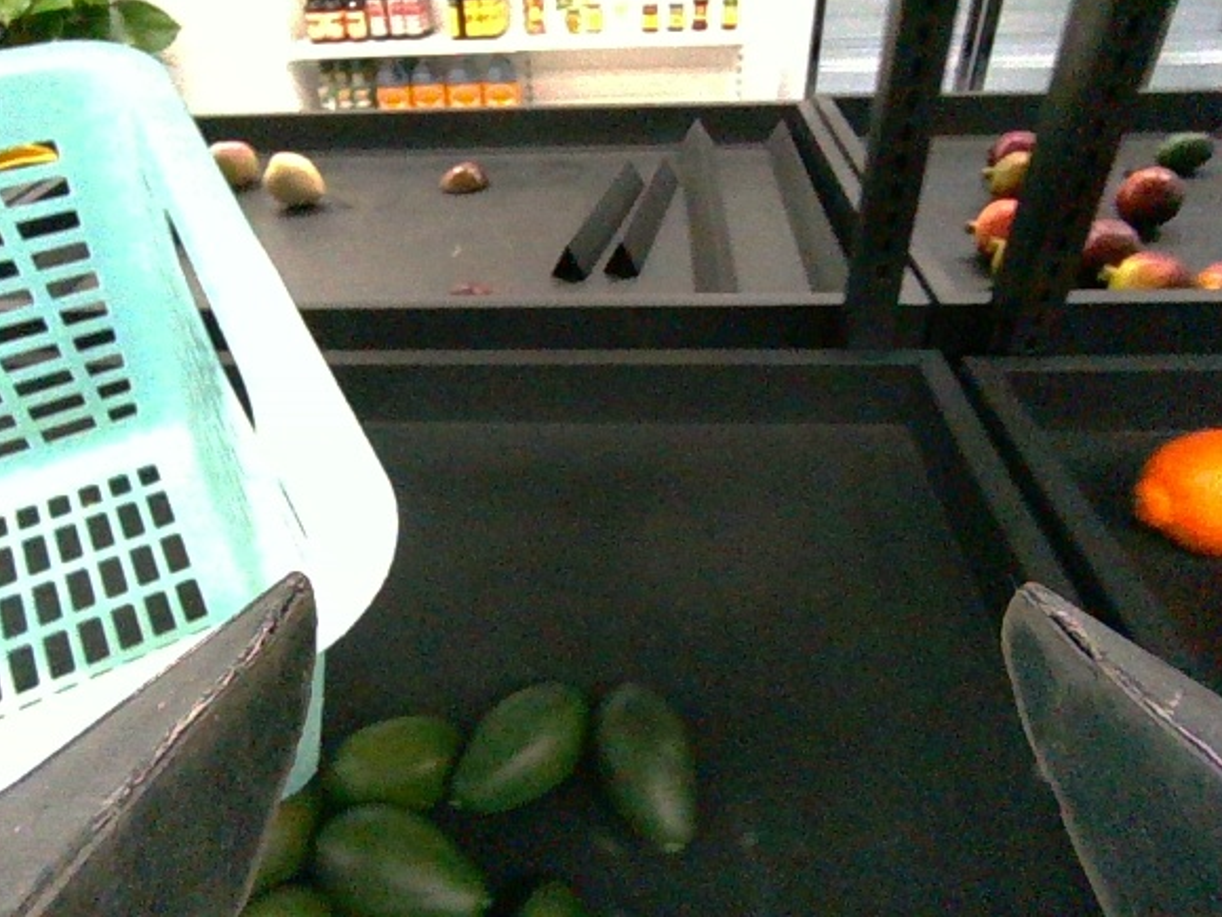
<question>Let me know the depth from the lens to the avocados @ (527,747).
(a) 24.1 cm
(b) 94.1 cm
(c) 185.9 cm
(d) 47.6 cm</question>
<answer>d</answer>
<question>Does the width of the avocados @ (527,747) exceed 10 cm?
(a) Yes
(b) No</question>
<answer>b</answer>
